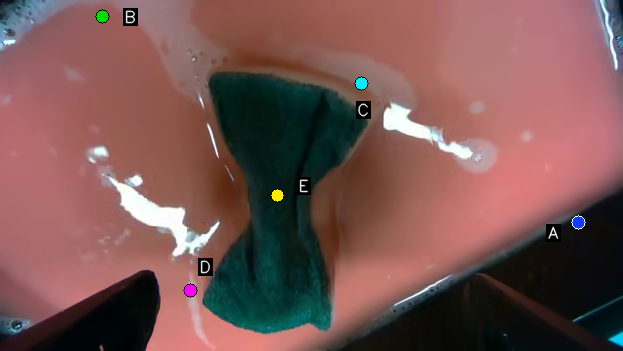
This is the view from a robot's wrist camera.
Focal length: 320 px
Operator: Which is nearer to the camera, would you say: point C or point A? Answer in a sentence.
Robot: Looking at point C and point A, the camera sits closer to point C.
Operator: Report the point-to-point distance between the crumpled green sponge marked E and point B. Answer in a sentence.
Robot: The distance from the crumpled green sponge marked E to point B is 7.7 cm.
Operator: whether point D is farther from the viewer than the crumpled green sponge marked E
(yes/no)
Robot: Yes
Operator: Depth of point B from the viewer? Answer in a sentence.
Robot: The distance between the camera and point B comes out to 9.7 cm.
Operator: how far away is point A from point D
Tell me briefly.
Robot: Straight-line distance, point D to point A: 16.7 cm.
